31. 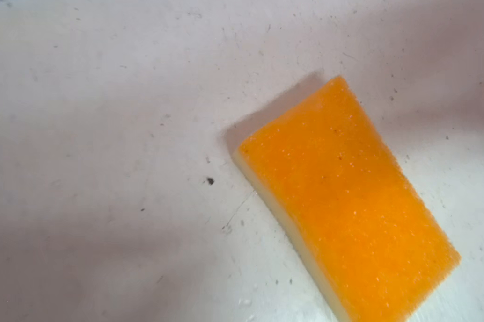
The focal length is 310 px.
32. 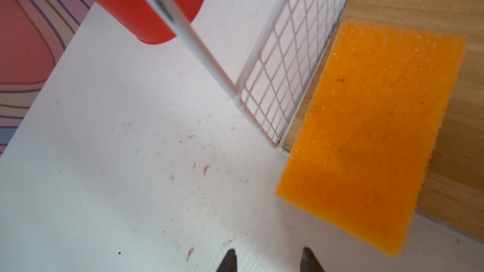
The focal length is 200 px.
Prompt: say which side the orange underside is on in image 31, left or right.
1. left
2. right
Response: 2. right

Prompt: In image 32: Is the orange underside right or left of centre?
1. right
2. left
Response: 1. right

